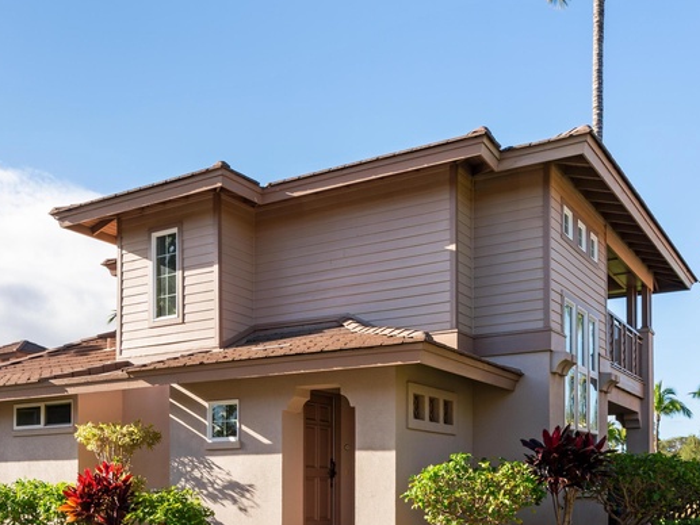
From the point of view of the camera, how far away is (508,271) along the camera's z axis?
14.7 m

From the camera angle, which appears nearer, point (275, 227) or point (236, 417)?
point (236, 417)

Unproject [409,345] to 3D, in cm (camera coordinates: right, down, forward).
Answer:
(76, 106, 1191)

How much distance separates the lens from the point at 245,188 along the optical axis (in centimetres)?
1574

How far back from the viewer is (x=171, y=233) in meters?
16.4

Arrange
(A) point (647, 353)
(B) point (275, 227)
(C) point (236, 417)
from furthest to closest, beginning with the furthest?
1. (A) point (647, 353)
2. (B) point (275, 227)
3. (C) point (236, 417)

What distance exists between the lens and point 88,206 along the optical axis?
16968 mm

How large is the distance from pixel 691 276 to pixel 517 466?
1252cm

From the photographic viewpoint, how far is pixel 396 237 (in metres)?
15.1

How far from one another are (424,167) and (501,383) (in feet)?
11.4

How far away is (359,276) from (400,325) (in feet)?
3.99

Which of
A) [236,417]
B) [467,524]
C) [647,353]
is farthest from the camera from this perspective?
[647,353]

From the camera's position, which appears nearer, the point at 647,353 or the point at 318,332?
the point at 318,332

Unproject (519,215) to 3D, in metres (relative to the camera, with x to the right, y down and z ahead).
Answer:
(2.65, -0.73, 14.81)

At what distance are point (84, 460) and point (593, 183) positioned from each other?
9659 mm

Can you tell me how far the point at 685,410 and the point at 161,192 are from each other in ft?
192

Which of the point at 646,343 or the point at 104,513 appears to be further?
the point at 646,343

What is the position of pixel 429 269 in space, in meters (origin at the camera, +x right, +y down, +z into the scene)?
(1.24, 0.12, 14.57)

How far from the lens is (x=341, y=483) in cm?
1508

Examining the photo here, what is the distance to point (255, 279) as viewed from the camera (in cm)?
1658

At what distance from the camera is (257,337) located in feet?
51.3

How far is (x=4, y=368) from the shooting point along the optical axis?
58.6 ft

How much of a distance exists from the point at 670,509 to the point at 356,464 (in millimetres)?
4391
